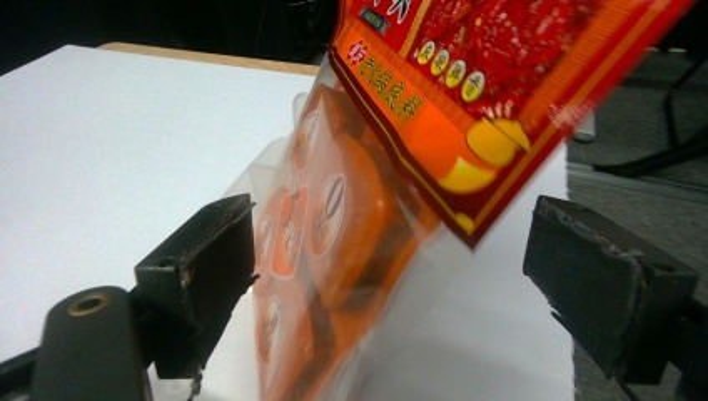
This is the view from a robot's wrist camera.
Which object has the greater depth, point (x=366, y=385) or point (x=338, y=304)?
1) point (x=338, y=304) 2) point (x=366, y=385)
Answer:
2
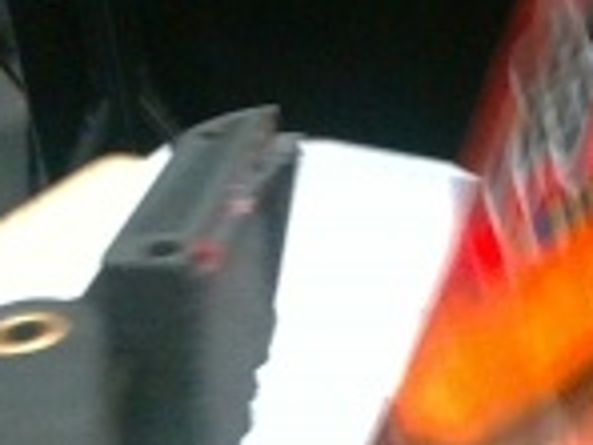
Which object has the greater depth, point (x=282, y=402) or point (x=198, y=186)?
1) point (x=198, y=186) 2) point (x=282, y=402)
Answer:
2
